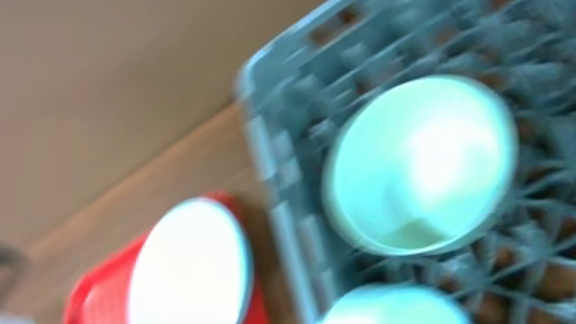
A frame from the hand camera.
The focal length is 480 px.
Q: Which one is deeper in the image, the surface at column 82, row 55 or the surface at column 74, row 298? Answer in a sentence.
A: Given the surface at column 74, row 298 and the surface at column 82, row 55, the farther one from the lens is the surface at column 74, row 298.
Q: How far does the surface at column 2, row 114 lie from the point of view of this shot (cm)? Answer in a sentence.
A: Relative to the camera, the surface at column 2, row 114 sits at a depth of 57.6 centimetres.
Q: Guess how far the surface at column 184, row 162 is from the lens. Use cm. Answer in a sentence.
A: Looking through the camera, the surface at column 184, row 162 is about 64.4 centimetres away.
Q: Pick the nearer of the surface at column 8, row 24 and the surface at column 561, row 302. Answer in a sentence.
A: In the comparison between the surface at column 8, row 24 and the surface at column 561, row 302, the closer to the camera is the surface at column 561, row 302.
